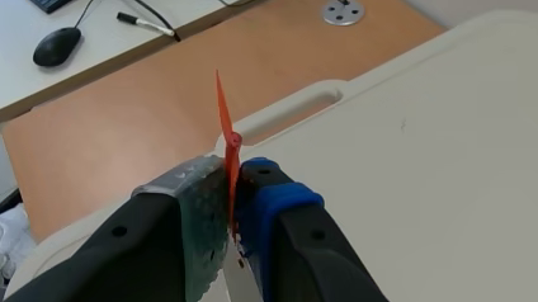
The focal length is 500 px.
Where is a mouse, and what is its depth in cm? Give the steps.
Pixel: (55, 47)
Edge pixels: (39, 65), (76, 28)
Size in pixels = sqrt((76 - 39)**2 + (65 - 28)**2) = 52 px
Physical size ~ 9.8 cm
Distance = focal length * physical size / size in pixels = 500 * 9.8 / 52 = 94.2 cm
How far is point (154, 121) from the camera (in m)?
0.779
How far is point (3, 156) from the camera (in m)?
1.708
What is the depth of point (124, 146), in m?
0.754
